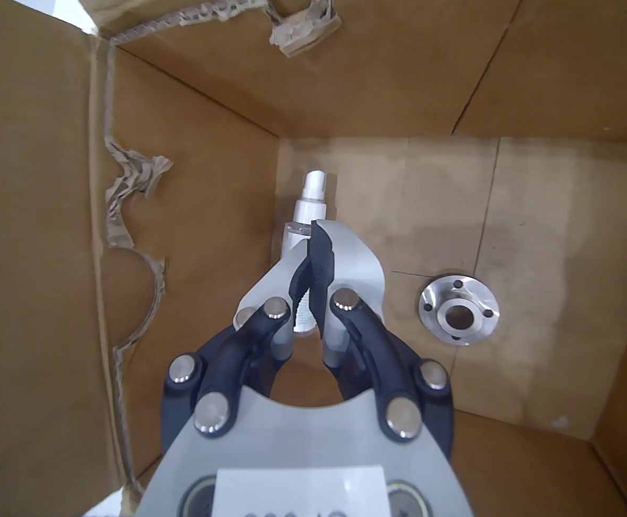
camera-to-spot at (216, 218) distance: 174 millimeters
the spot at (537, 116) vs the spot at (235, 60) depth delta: 22 millimeters
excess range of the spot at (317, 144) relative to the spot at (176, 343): 54 millimeters
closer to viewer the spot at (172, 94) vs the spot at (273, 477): the spot at (273, 477)
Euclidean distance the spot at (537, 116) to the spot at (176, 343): 254 millimeters
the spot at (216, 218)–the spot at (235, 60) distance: 97 millimeters
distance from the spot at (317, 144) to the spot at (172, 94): 120 millimeters
